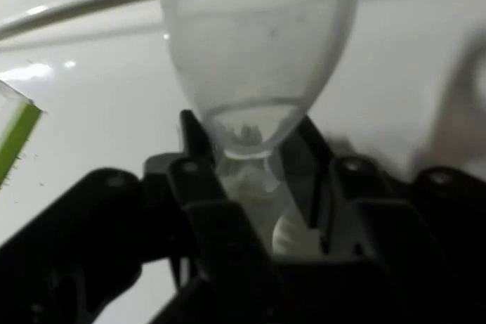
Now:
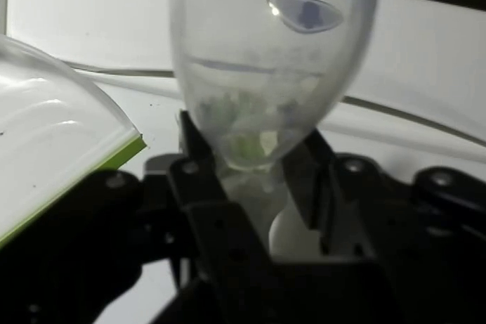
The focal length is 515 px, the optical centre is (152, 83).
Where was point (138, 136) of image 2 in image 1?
[27, 103]
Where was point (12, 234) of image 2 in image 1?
out of view
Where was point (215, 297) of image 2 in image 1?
on the gripper
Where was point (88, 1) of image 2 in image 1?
out of view
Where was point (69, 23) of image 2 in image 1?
out of view
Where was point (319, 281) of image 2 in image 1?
on the gripper
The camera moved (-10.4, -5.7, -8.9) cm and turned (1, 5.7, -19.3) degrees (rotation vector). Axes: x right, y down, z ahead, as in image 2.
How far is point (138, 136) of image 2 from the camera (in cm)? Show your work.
In image 1: (27, 103)
Lens distortion: small
With the camera's turn undone = (27, 103) rotated by (-1, -5.7, 19.3) degrees = (-29, 60)
Disparity in x = -29 - 138 = -167 px
Pixels from centre = -29 - 152 = -181 px
Depth = (focal length * move right - pixels from centre * move ahead) / disparity = (515 * (-10.4) - (-181) * (-8.9)) / (-167) = (-5356 - 1610.9) / (-167) = -6966.9 / (-167) = 41.7 cm
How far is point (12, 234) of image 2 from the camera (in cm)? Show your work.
In image 1: out of view, so can't triangulate
Depth ~ 43.5 cm
